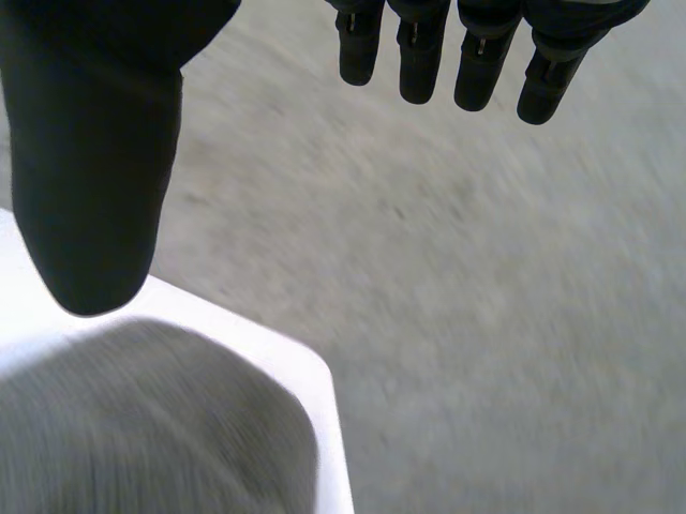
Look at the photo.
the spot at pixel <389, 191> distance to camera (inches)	20.7
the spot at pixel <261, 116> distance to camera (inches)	19.3
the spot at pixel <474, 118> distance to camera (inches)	20.2
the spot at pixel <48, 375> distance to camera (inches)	7.6
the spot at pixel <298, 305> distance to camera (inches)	21.6
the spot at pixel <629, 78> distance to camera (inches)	20.5
